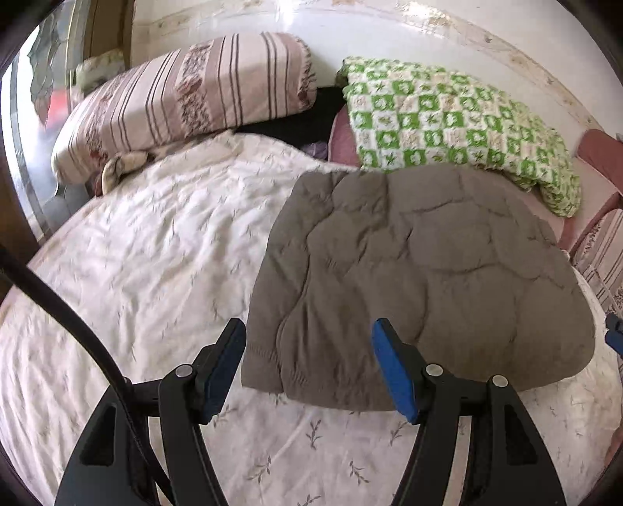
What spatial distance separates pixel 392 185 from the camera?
290mm

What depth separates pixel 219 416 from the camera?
16.1 centimetres

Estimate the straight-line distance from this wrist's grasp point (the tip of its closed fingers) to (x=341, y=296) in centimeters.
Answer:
5.9

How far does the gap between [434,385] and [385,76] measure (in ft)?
1.748

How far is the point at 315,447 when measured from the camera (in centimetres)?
15.6

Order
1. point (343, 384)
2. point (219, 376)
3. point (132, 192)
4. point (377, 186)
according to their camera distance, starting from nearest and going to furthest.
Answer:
point (219, 376)
point (343, 384)
point (377, 186)
point (132, 192)

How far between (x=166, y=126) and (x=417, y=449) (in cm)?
60.8

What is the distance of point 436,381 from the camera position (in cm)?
6.5

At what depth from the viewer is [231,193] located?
1.318 ft

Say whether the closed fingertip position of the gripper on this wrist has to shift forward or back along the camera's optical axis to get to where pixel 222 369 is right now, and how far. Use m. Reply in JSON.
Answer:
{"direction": "back", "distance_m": 0.050}

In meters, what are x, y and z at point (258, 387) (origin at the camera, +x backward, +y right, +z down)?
(-0.159, -0.039, 0.095)

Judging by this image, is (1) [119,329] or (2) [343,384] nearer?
(2) [343,384]

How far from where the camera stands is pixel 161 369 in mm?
175

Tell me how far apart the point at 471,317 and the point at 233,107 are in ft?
1.773

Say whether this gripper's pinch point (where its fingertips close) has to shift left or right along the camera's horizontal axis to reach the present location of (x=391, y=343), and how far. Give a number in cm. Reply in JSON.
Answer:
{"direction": "right", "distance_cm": 3.4}

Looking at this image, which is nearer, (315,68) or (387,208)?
(387,208)

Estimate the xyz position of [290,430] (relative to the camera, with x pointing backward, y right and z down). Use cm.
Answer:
(-16.6, -1.7, 14.4)

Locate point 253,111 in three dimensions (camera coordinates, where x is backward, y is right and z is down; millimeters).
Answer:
(-446, -125, -330)

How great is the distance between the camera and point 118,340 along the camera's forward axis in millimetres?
182

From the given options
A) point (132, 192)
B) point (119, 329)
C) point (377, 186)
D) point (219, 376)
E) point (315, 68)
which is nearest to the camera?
point (219, 376)

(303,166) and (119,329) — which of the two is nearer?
(119,329)

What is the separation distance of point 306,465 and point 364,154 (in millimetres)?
483

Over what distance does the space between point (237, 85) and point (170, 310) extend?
0.444 m

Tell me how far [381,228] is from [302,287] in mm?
103

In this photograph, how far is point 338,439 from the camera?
0.533 feet

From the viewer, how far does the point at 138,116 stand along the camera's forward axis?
35.8 cm

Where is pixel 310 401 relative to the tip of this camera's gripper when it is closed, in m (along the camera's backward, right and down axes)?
(-0.024, 0.000, 0.069)
